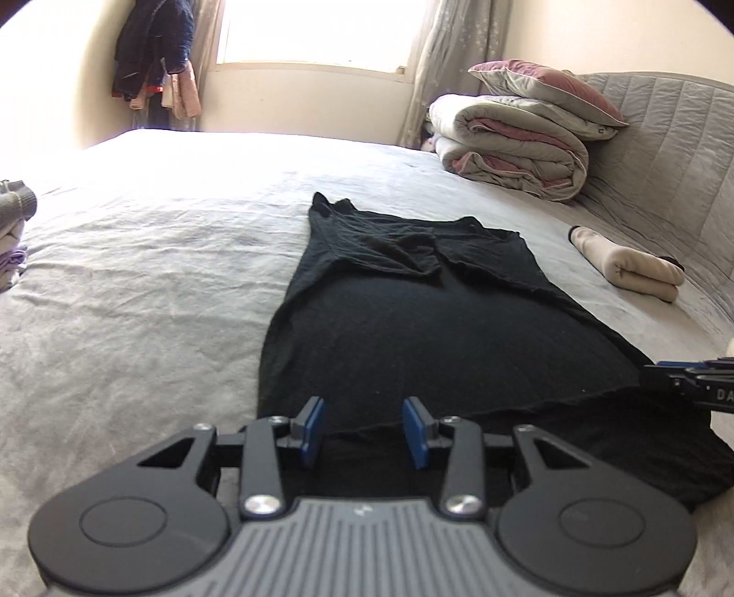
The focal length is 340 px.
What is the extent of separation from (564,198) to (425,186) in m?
0.57

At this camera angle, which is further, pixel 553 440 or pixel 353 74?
pixel 353 74

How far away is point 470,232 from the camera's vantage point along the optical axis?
0.47m

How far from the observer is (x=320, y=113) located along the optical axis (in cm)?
211.9

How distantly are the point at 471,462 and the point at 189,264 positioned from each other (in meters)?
0.29

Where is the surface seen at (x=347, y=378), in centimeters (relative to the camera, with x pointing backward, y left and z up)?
(-19.7, 0.8, -3.2)

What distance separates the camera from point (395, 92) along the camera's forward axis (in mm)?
2054

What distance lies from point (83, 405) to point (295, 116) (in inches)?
99.17

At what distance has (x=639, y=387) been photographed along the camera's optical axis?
19.6 cm

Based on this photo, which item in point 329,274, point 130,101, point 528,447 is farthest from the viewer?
point 130,101

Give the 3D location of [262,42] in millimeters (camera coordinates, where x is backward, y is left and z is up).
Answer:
(-1841, 742, 2091)

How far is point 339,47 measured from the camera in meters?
1.94

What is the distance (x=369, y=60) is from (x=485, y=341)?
2.65 metres

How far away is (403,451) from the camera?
15.9 cm

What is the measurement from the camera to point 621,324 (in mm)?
330

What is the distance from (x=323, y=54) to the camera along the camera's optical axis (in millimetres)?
1957

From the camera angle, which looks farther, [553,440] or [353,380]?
[353,380]

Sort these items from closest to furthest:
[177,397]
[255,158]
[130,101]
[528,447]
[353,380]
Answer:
[528,447], [177,397], [353,380], [255,158], [130,101]

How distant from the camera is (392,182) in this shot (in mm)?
689

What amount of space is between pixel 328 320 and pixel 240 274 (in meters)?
0.10

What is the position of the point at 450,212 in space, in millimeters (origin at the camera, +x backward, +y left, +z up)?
(-551, -150, 188)

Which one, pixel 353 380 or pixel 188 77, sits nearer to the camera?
pixel 353 380

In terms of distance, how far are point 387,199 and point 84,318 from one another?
48.9 centimetres
